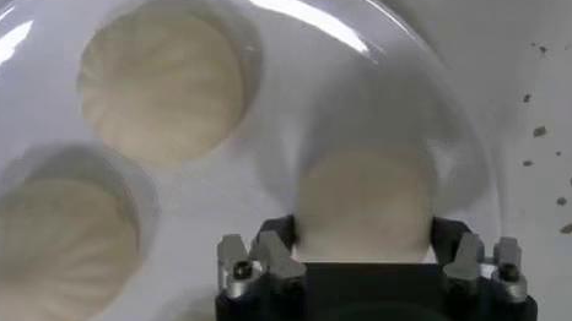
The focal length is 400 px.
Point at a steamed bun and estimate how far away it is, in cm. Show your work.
Pixel: (160, 82)
Edges: (126, 15), (193, 157)
Apparent size = √((193 − 126)² + (157 − 15)²) = 157 px
Physical size ≈ 7.9 cm
Depth = focal length × physical size / apparent size = 400 × 7.9 / 157 = 20.1 cm
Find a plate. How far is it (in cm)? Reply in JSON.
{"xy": [354, 88], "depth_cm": 22.2}
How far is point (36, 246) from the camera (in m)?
0.20
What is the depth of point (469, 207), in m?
0.23
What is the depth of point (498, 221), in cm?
23.1
